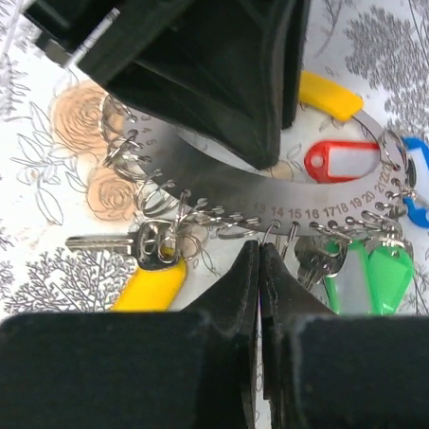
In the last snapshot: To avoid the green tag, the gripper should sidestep left.
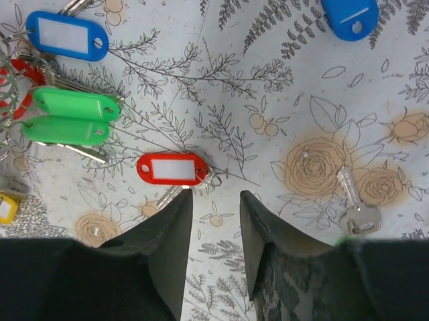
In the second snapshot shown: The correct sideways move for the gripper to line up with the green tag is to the left.
